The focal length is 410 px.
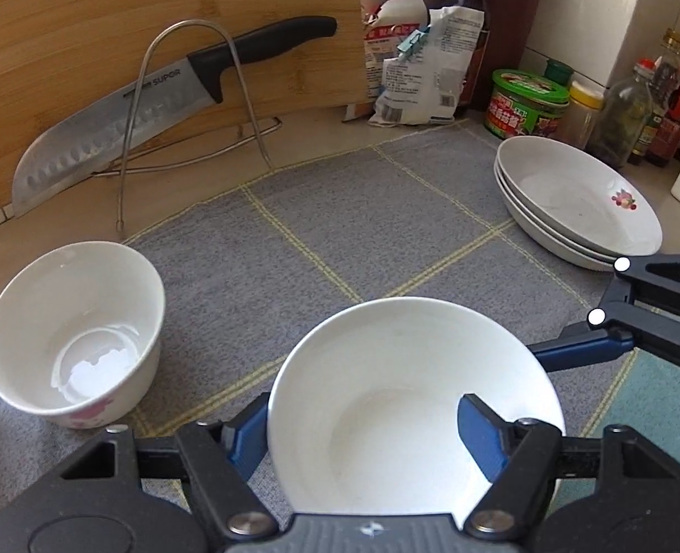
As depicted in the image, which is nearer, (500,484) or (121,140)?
(500,484)

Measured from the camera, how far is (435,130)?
466 mm

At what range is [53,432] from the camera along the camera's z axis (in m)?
0.180

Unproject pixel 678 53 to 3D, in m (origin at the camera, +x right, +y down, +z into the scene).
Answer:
(0.493, -0.350, 0.396)

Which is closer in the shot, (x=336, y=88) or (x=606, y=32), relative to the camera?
(x=336, y=88)

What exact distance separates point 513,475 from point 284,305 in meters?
0.207

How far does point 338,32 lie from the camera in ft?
1.121

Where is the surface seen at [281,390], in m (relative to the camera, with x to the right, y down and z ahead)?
(-0.021, 0.040, 0.143)

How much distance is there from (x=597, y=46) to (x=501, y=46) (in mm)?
144

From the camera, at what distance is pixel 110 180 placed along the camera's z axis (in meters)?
0.349

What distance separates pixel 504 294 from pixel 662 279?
0.529ft

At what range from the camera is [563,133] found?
0.485 m

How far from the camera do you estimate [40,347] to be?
196 mm

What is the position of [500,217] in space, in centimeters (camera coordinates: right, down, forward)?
(14.6, -5.6, 35.8)

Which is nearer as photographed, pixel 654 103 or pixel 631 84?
pixel 631 84

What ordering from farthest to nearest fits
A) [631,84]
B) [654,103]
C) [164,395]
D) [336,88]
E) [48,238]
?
[654,103] → [631,84] → [336,88] → [48,238] → [164,395]

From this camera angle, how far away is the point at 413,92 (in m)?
0.436

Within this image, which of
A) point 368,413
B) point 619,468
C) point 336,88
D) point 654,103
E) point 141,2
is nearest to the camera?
point 619,468

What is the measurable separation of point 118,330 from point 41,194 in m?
0.133

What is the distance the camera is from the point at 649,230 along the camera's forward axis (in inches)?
12.67

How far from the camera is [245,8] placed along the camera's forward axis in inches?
11.30

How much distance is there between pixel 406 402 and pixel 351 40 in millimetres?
335

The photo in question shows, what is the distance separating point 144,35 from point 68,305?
0.667 feet
